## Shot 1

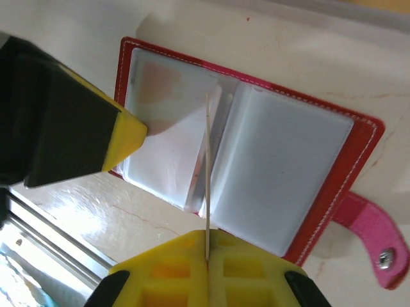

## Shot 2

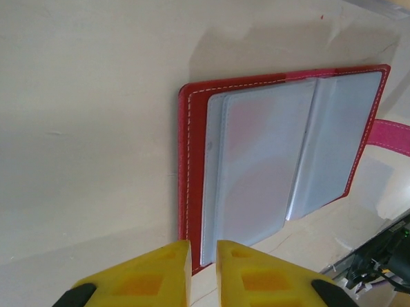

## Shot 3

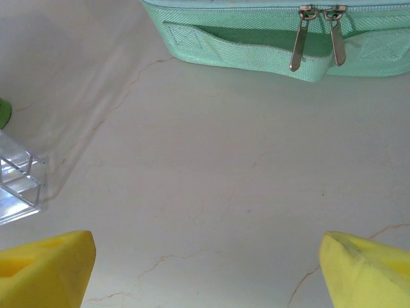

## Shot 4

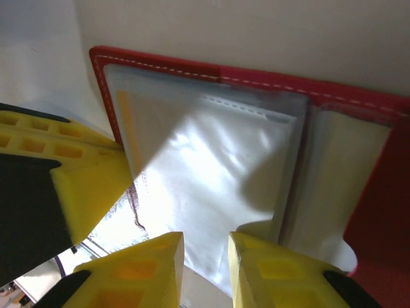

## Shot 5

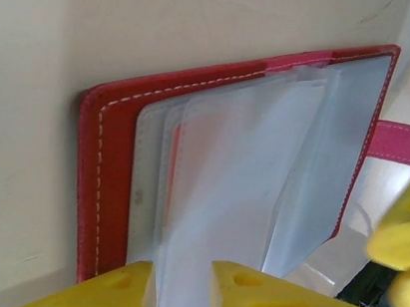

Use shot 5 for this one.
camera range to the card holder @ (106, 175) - 0.082 m
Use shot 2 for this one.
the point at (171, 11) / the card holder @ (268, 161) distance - 0.085 m
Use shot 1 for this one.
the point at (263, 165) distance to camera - 0.144 m
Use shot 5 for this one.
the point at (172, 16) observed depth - 0.082 m
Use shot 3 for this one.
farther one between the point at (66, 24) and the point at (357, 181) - the point at (66, 24)
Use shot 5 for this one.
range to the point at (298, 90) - 0.131 m
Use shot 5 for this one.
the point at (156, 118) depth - 0.087 m
